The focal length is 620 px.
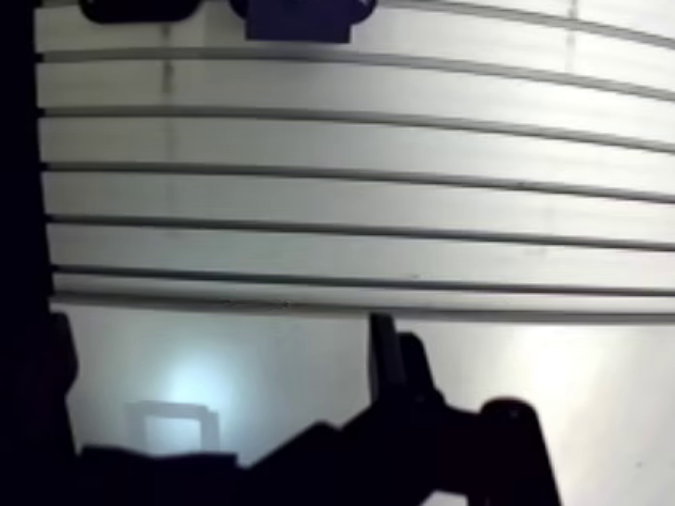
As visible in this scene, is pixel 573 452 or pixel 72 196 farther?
pixel 573 452

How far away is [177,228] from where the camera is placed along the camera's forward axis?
538 mm

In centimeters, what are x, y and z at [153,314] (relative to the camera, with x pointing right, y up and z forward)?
(-17.2, -5.8, 55.5)

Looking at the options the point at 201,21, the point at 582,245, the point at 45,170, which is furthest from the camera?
the point at 582,245

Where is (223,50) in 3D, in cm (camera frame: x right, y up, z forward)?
(-9.5, 17.0, 48.9)

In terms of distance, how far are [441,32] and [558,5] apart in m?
0.11

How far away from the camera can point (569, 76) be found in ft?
1.65

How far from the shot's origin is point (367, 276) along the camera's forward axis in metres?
0.56

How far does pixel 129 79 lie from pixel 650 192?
1.613ft

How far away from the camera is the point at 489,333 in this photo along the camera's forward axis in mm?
575

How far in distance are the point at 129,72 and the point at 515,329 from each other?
0.42 meters

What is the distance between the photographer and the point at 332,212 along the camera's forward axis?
536 mm

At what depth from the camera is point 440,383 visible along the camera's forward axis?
1.959 feet

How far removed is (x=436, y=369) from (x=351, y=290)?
119mm

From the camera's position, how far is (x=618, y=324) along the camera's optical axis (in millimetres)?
576

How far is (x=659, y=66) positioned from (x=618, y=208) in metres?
0.14

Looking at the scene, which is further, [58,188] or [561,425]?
[561,425]

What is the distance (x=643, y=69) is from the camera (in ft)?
1.62

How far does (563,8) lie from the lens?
0.48m

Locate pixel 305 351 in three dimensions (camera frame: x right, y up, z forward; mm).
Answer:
(-30, -93, 575)

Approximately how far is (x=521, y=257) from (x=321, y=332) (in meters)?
0.20

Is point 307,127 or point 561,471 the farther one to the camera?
point 561,471

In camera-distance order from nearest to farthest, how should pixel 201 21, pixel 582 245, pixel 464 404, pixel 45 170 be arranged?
pixel 201 21
pixel 45 170
pixel 582 245
pixel 464 404
